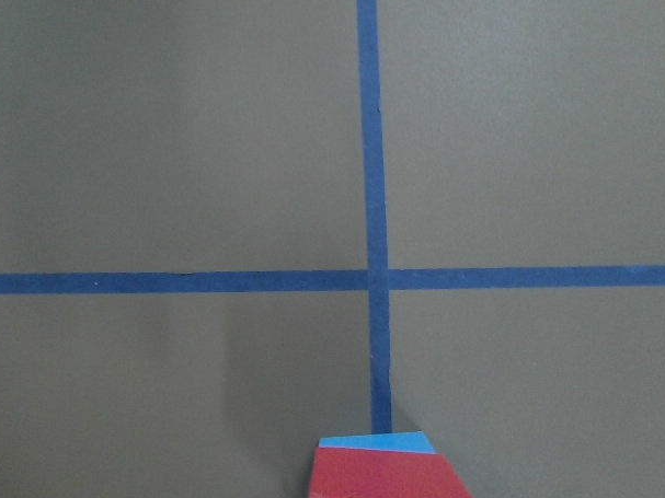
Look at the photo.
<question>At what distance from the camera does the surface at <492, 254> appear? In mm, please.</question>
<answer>247mm</answer>
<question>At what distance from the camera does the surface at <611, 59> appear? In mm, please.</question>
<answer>252mm</answer>
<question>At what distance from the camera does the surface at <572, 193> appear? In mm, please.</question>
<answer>248mm</answer>
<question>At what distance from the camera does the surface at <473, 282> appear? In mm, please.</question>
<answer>246mm</answer>
